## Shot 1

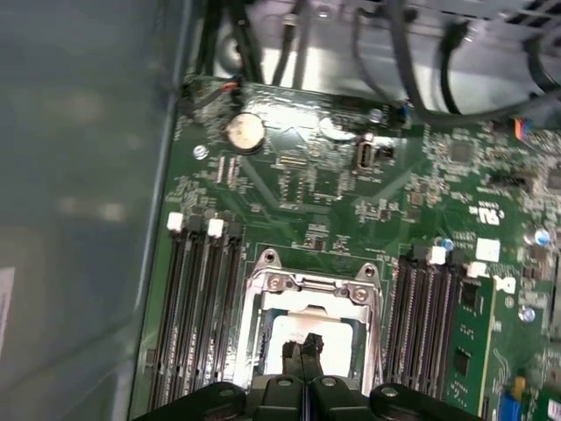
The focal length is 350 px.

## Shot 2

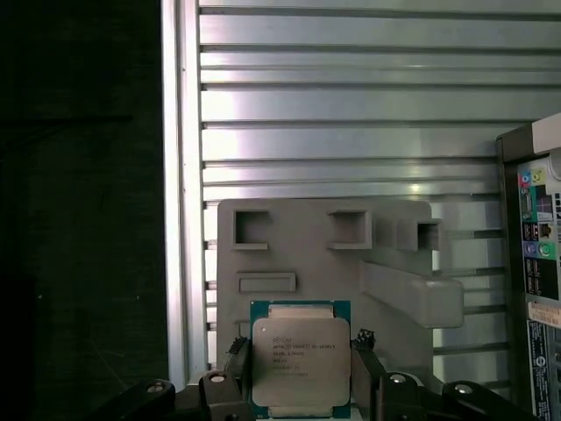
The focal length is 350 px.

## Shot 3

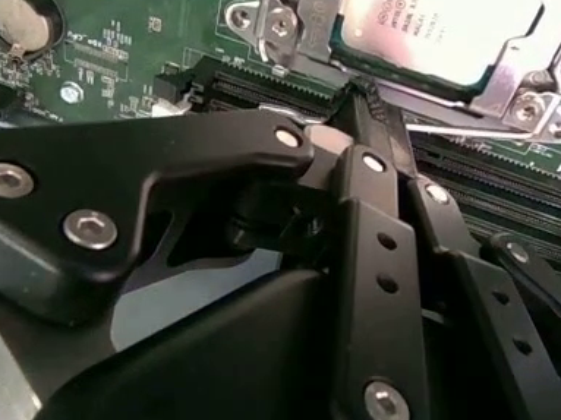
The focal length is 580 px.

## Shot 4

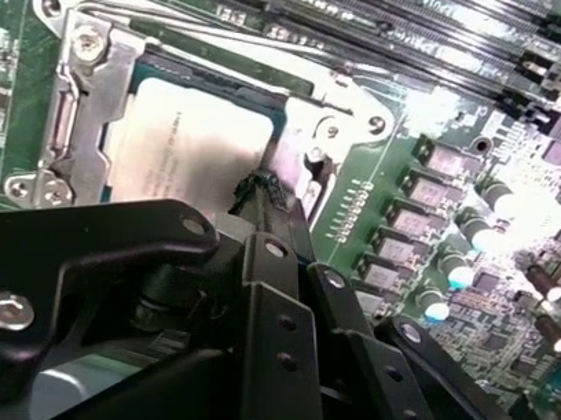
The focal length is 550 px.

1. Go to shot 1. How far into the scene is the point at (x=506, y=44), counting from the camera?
In camera coordinates, the point at (x=506, y=44) has a depth of 21.8 cm.
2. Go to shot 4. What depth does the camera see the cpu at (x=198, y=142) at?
The cpu at (x=198, y=142) is at a depth of 15.2 cm.
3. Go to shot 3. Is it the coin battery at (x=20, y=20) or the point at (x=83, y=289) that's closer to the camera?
Comparing the coin battery at (x=20, y=20) with the point at (x=83, y=289), the nearer to the camera is the point at (x=83, y=289).
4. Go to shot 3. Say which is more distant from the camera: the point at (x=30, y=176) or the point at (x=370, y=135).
Of the point at (x=30, y=176) and the point at (x=370, y=135), the more remote from the camera is the point at (x=370, y=135).
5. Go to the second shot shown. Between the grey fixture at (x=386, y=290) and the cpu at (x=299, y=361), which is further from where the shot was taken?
Out of the cpu at (x=299, y=361) and the grey fixture at (x=386, y=290), the one further from the camera is the grey fixture.
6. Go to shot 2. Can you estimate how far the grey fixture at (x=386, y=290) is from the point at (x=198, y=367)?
From the point at (x=198, y=367) to the grey fixture at (x=386, y=290) it is 19.5 cm.
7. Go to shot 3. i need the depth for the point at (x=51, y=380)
The point at (x=51, y=380) lies at roughly 6.9 cm from the camera.
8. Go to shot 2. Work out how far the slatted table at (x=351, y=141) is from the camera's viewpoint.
From where the picture was taken, the slatted table at (x=351, y=141) is about 35.9 cm away.
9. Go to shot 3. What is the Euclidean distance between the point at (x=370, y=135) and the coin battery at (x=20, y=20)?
The distance of the point at (x=370, y=135) from the coin battery at (x=20, y=20) is about 11.4 cm.
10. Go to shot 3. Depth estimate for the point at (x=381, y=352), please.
As far as I can tell, the point at (x=381, y=352) is 7.2 cm from the camera.
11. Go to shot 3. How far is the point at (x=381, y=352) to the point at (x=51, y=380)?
Taking depth into account, the point at (x=381, y=352) and the point at (x=51, y=380) are 3.8 cm apart.
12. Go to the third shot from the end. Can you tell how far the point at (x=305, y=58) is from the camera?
Looking through the camera, the point at (x=305, y=58) is about 35.8 cm away.
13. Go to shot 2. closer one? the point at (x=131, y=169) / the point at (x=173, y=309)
Comparing the point at (x=131, y=169) with the point at (x=173, y=309), the nearer to the camera is the point at (x=173, y=309).
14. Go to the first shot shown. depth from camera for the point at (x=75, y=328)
The picture puts the point at (x=75, y=328) at a depth of 12.5 cm.
